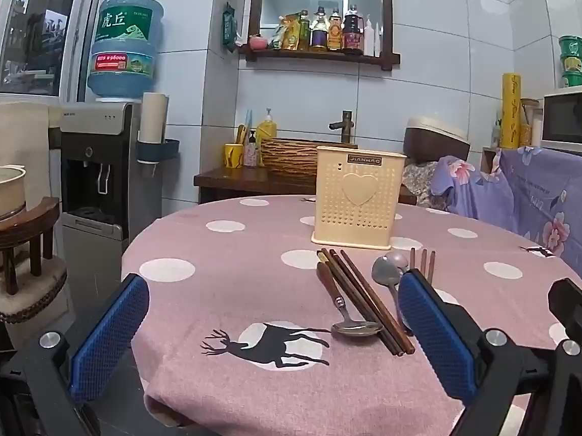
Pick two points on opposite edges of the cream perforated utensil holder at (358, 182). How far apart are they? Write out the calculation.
True span ≈ 13.1 cm
Edges: (316, 194), (397, 202)
Apparent span = √((397 − 316)² + (202 − 194)²) = 81 px
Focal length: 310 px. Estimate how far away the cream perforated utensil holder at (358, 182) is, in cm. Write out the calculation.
Depth = focal length × true span ÷ apparent span = 310 × 13.1 ÷ 81 = 50.1 cm
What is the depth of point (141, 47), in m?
0.951
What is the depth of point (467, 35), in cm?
123.3
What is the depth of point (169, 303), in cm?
28.5
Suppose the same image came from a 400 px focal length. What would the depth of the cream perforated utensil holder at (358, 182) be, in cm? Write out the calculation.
Depth = focal length × true span ÷ apparent span = 400 × 13.1 ÷ 81 = 64.7 cm
